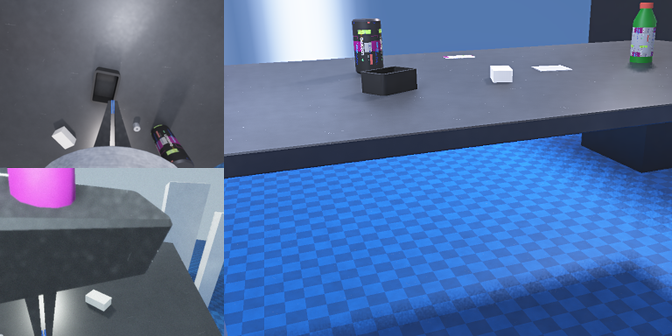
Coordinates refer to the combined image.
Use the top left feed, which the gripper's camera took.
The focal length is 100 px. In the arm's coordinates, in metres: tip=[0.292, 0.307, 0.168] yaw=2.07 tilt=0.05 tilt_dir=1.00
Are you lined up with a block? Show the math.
Block: at (64, 137)
Going straight down, the gripper lands at: (111, 73)
Offset right in the image ≈ -0.156 m
Offset up in the image ≈ -0.222 m
Image right, in the arm's axes = (cos(yaw), sin(yaw)) = (cos(2.07), sin(2.07)) = (-0.479, 0.878)
Image up, in the arm's axes = (-sin(yaw), cos(yaw)) = (-0.878, -0.479)
Move = offset right × image right + offset up × image up = -0.156 × (-0.479, 0.878) + (-0.222) × (-0.878, -0.479) = (0.270, -0.031) m
New position = tip + move = (0.292, 0.307) + (0.270, -0.031) = (0.562, 0.276) m
Distance to move = √(0.270² + (-0.031)²) = 0.272 m
Lined up (within 0.02 m)? 0.272 ≥ 0.02, so no
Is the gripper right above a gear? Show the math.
Gear: at (136, 126)
Going straight down, the gripper lands at: (111, 73)
Offset right in the image ≈ 0.080 m
Offset up in the image ≈ -0.184 m
Image right, in the arm's axes = (cos(yaw), sin(yaw)) = (cos(2.07), sin(2.07)) = (-0.479, 0.878)
Image up, in the arm's axes = (-sin(yaw), cos(yaw)) = (-0.878, -0.479)
Move = offset right × image right + offset up × image up = 0.080 × (-0.479, 0.878) + (-0.184) × (-0.878, -0.479) = (0.123, 0.158) m
New position = tip + move = (0.292, 0.307) + (0.123, 0.158) = (0.415, 0.465) m
Distance to move = √(0.123² + 0.158²) = 0.200 m
Lined up (within 0.02 m)? 0.200 ≥ 0.02, so no
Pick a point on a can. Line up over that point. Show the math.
Can: at (170, 147)
Going straight down, the gripper lands at: (111, 73)
Offset right in the image ≈ 0.157 m
Offset up in the image ≈ -0.190 m
Image right, in the arm's axes = (cos(yaw), sin(yaw)) = (cos(2.07), sin(2.07)) = (-0.479, 0.878)
Image up, in the arm's axes = (-sin(yaw), cos(yaw)) = (-0.878, -0.479)
Move = offset right × image right + offset up × image up = 0.157 × (-0.479, 0.878) + (-0.190) × (-0.878, -0.479) = (0.092, 0.229) m
New position = tip + move = (0.292, 0.307) + (0.092, 0.229) = (0.384, 0.536) m
Distance to move = √(0.092² + 0.229²) = 0.247 m
Lined up already (within 0.02 m)? 0.247 ≥ 0.02, so no
